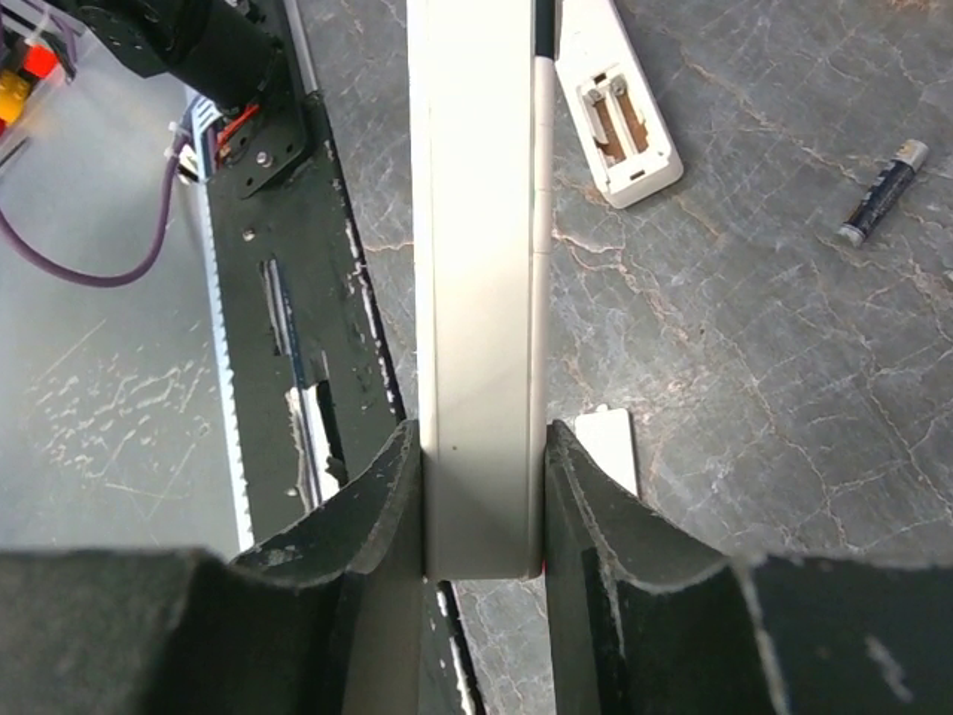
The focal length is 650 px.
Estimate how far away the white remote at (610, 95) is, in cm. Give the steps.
Real size ≈ 3.5 cm
Edge pixels: (571, 113), (645, 81)
Size in pixels = √((645 - 571)² + (113 - 81)²) = 81 px
Distance = focal length × real size / size in pixels = 650 × 3.5 / 81 = 28.1 cm
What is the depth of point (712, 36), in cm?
29.4
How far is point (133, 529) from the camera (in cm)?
42.7
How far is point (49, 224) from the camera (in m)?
0.61
